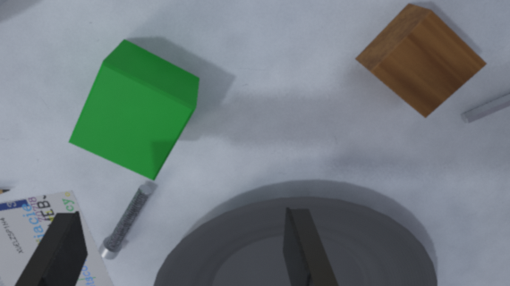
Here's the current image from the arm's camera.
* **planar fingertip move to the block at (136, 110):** Left 22 millimeters, then up 23 millimeters
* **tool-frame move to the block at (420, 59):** Right 100 millimeters, then up 40 millimeters, then forward 66 millimeters
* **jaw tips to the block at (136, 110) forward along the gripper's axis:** 47 millimeters
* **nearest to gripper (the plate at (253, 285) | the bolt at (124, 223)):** The bolt
